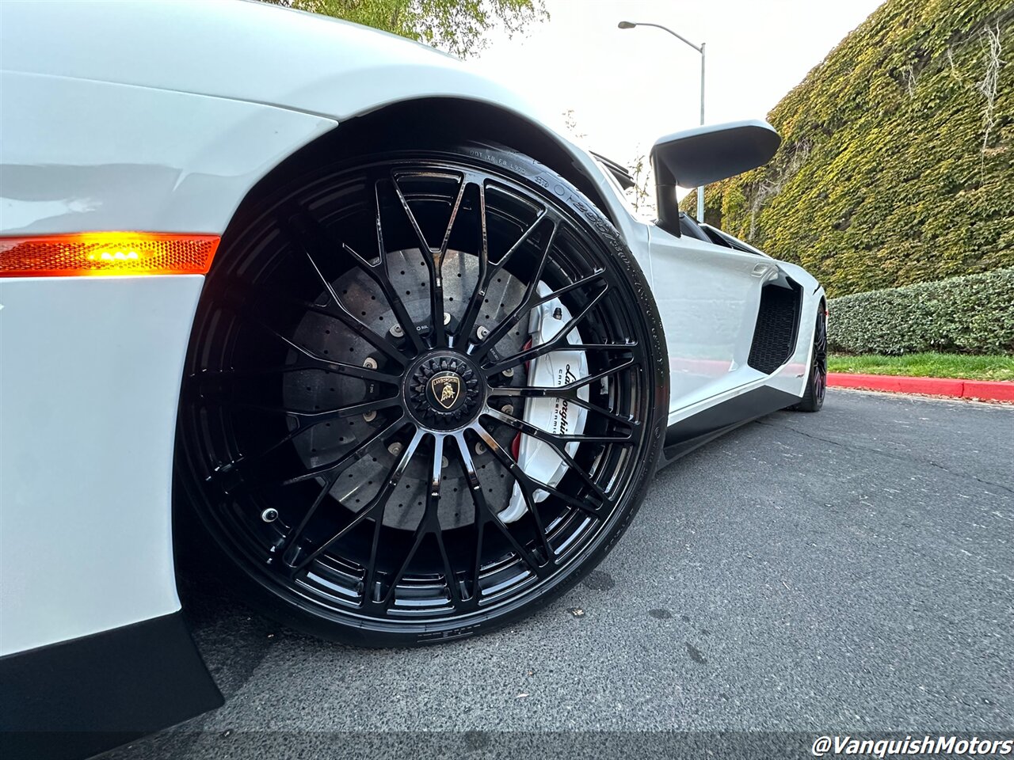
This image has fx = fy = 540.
Straight-line distance, the white brake caliper @ [549, 405] to the black tire @ [274, 346]? In m, please.

approx 0.391 m

Which object lies further away from the lens, the wheel center cap @ [444, 391] or the white brake caliper @ [549, 405]?

The white brake caliper sits farther back.

Looking at this photo, what's the depth of the black tire @ [274, 346]? In m, please.

I'd say 0.705 m.

Of the two, the point at [461, 374] and the point at [73, 431], which is closest to the camera?

The point at [73, 431], it seems.

what is distance between the wheel center cap @ [444, 391] and the point at [73, 431]
In m, please.

About 0.373 m, straight-line.

